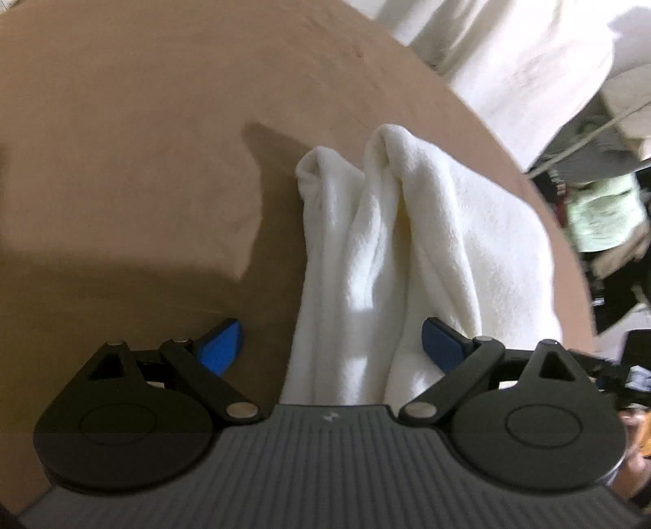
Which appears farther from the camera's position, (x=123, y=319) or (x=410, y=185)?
(x=410, y=185)

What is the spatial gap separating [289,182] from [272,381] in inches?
4.59

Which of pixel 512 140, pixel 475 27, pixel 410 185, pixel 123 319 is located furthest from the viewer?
pixel 512 140

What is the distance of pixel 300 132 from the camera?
0.666 feet

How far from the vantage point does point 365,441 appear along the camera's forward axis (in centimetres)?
5.4

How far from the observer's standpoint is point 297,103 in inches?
8.32

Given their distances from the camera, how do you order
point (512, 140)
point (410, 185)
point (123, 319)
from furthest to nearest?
point (512, 140) > point (410, 185) > point (123, 319)

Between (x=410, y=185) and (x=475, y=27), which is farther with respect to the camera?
(x=475, y=27)

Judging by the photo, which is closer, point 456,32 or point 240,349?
point 240,349

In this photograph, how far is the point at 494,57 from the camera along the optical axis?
545 mm

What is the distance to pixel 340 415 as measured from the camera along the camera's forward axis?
62 mm

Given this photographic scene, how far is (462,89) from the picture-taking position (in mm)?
628

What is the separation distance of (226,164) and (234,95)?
0.203 feet

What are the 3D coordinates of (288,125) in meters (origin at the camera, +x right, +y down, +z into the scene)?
(-0.029, -0.102, 0.198)

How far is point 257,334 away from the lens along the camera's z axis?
142 millimetres

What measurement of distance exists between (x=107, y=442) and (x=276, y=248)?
0.423ft

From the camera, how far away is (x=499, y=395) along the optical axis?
0.061 m

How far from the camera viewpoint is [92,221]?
105mm

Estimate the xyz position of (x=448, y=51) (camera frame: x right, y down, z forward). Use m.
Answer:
(0.316, -0.570, 0.598)

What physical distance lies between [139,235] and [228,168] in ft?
0.213

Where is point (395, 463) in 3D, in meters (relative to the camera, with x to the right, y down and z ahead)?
(0.013, 0.038, 0.048)

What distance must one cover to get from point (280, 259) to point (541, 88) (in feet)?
3.037

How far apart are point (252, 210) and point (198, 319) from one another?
0.067 metres
